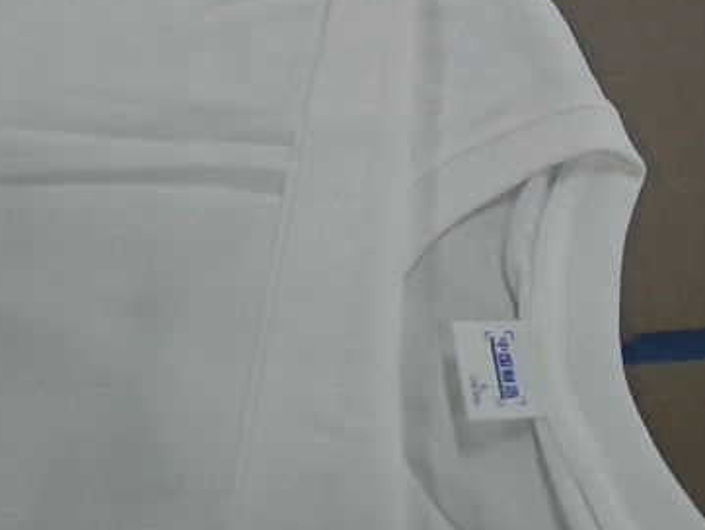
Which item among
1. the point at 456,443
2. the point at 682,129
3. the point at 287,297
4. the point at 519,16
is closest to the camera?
the point at 456,443

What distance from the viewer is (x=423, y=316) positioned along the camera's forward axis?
278 millimetres

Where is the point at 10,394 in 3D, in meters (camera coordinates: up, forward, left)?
(-0.038, 0.272, 0.100)

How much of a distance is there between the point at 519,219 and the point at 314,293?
0.232 ft

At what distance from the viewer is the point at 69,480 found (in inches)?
10.24

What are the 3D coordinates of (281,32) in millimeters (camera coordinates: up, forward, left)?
(87, 334, 27)

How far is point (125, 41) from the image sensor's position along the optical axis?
33.6 centimetres

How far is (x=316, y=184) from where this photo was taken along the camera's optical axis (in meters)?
0.30

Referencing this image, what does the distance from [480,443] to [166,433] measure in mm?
90

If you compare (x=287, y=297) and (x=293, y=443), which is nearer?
(x=293, y=443)

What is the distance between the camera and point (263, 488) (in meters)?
0.26

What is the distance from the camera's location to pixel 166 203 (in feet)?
0.99

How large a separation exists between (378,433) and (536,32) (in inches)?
6.30

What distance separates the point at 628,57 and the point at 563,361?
0.405ft

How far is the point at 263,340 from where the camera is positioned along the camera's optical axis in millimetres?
277

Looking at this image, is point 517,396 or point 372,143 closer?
point 517,396

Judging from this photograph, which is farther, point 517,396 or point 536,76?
point 536,76

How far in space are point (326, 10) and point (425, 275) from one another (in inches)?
4.67

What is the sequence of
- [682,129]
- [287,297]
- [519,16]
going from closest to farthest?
[287,297] < [682,129] < [519,16]

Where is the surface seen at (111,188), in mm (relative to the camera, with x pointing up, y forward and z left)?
(26, 305, 81)

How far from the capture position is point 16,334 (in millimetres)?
282

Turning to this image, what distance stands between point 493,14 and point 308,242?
0.381 feet

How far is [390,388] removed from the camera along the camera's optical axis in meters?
0.27
